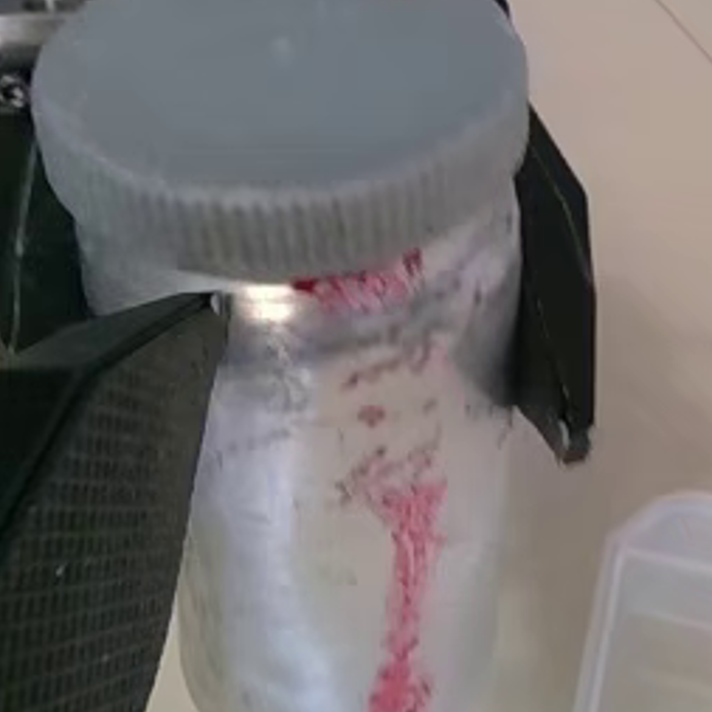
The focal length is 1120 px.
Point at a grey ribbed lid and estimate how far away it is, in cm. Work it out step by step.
Location: (271, 111)
Edge pixels: (35, 112), (524, 112)
Size in the image = 524 - 35 = 489 px
Real size ≈ 4.8 cm
Depth = focal length * real size / size in the image = 1120 * 4.8 / 489 = 11.0 cm
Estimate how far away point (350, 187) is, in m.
0.101
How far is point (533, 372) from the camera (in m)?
0.135
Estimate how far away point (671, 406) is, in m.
0.343
